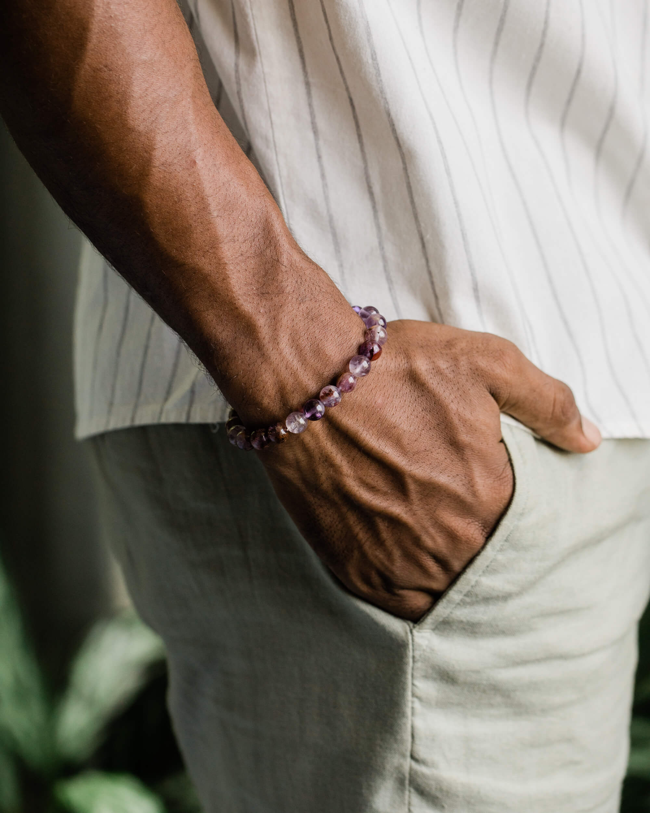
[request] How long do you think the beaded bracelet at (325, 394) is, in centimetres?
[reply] approximately 7.0 centimetres
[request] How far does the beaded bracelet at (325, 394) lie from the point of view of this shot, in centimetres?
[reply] approximately 34.0 centimetres
